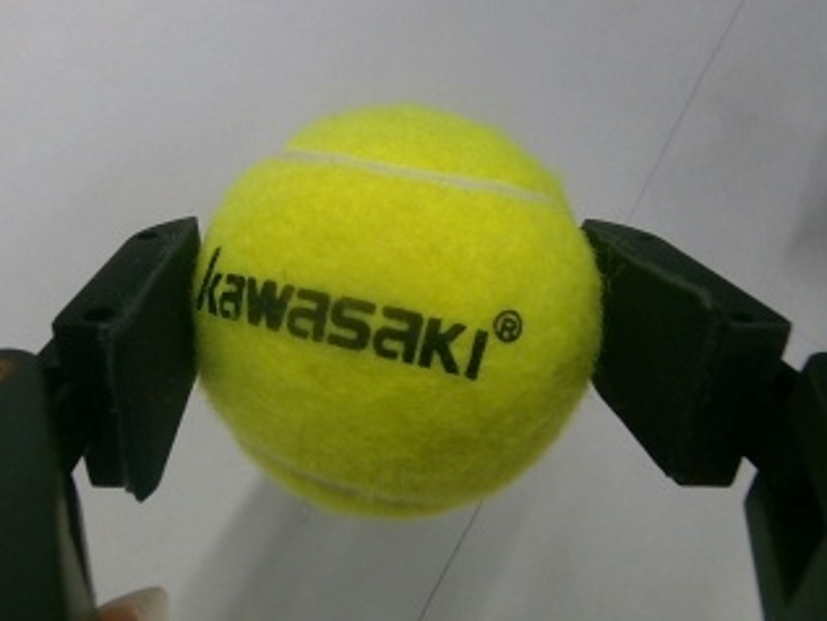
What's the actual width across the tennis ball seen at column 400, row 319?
67 millimeters
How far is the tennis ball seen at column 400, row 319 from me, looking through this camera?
83 millimeters
